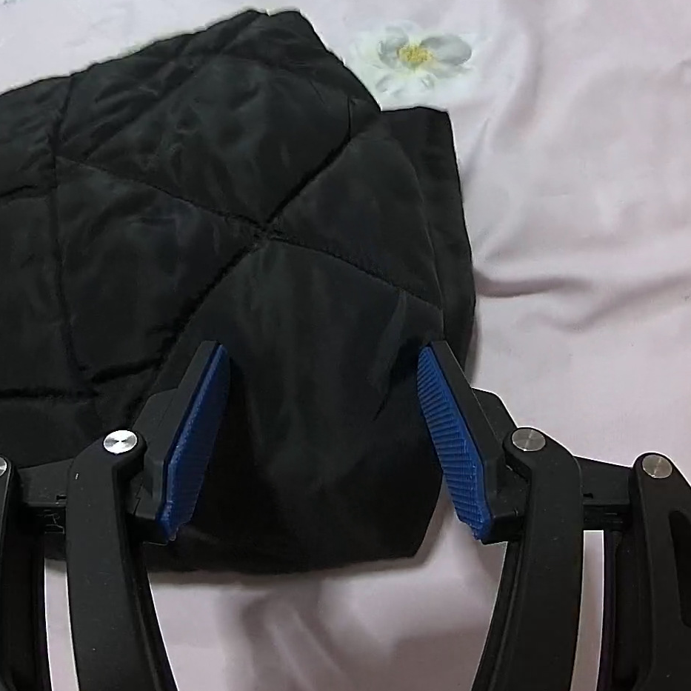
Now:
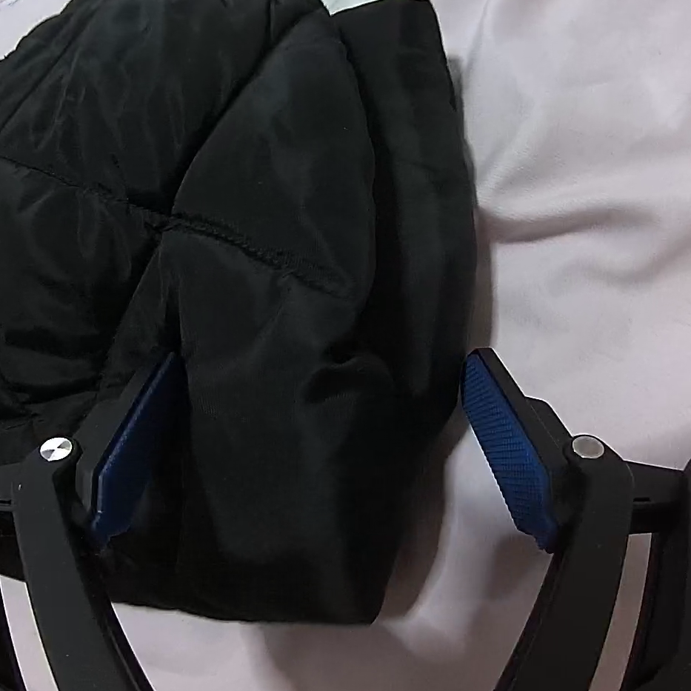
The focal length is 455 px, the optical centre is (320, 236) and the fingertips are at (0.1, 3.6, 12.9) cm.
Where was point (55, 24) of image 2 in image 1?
[141, 66]
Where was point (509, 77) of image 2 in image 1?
[499, 180]
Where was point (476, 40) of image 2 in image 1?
[475, 148]
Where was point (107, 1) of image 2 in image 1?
[207, 64]
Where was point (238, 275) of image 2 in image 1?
[325, 291]
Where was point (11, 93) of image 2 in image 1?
[104, 116]
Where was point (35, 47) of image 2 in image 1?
[122, 80]
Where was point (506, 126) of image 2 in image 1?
[495, 215]
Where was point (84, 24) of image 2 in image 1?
[183, 77]
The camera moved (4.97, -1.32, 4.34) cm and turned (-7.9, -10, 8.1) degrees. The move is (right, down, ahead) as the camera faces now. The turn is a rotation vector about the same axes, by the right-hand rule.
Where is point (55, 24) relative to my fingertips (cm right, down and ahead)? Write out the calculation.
Match in image 1: (141, 66)
Lens distortion: too large to triangulate
Depth: about 15.0 cm
Right of the camera: about -10.9 cm
Down from the camera: about -8.8 cm
From the fingertips = (right, down, depth) - fingertips = (-10.9, -8.8, 15.0) - (0.1, 3.6, 12.9) = (-11.0, -12.4, 2.1) cm
Between the fingers? no
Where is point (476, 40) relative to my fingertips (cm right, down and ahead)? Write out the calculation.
Match in image 1: (475, 148)
Lens distortion: large, but it has little effect on this depth
Corrected for the turn = (475, 148) rotated by (7.9, 10, -8.1) degrees = (558, 41)
Parallax in x = 558 - 476 = 82 px
Pixels from centre = 558 - 320 = 238 px
Depth = (focal length * move right - pixels from centre * move ahead) / parallax = (455 * 4.97 - 238 * 4.34) / 82 = (2261.35 - 1032.92) / 82 = 1228.43 / 82 = 15.0 cm
Right of the camera: about 5.8 cm
Down from the camera: about -7.3 cm
From the fingertips = (right, down, depth) - fingertips = (5.8, -7.3, 15.0) - (0.1, 3.6, 12.9) = (5.7, -10.9, 2.1) cm
Between the fingers? no
